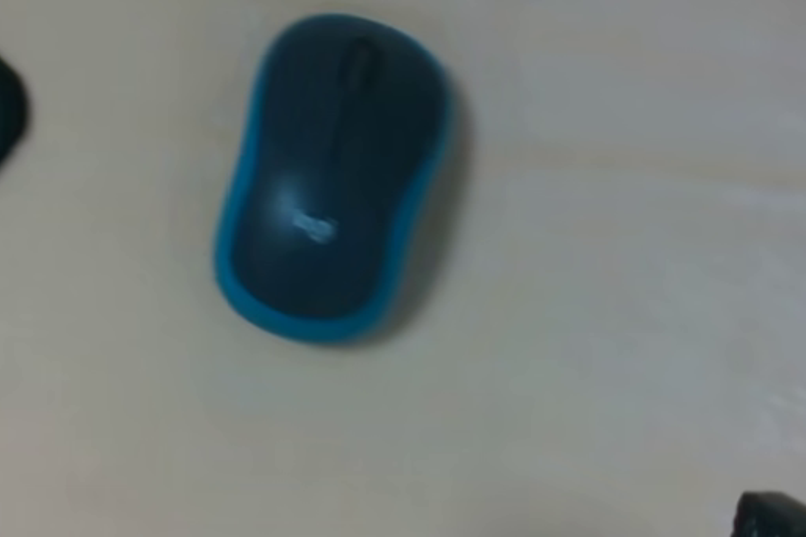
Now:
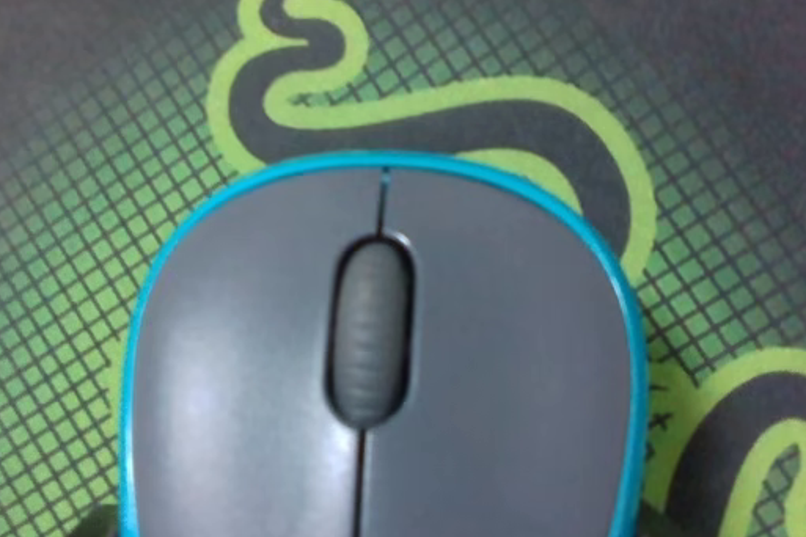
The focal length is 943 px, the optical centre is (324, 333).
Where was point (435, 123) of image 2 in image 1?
out of view
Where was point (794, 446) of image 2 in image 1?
out of view
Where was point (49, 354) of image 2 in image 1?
out of view
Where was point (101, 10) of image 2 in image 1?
out of view
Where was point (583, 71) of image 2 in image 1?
out of view
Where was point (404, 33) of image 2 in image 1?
out of view
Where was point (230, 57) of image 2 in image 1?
out of view
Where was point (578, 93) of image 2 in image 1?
out of view
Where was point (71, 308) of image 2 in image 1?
out of view
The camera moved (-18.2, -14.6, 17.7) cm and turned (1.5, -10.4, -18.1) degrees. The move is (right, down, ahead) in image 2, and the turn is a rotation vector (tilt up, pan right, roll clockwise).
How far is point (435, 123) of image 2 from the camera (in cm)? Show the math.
In image 1: out of view, so can't triangulate
Estimated depth ≈ 15.6 cm
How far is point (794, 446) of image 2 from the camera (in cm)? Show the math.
In image 1: out of view, so can't triangulate
Estimated depth ≈ 14.6 cm
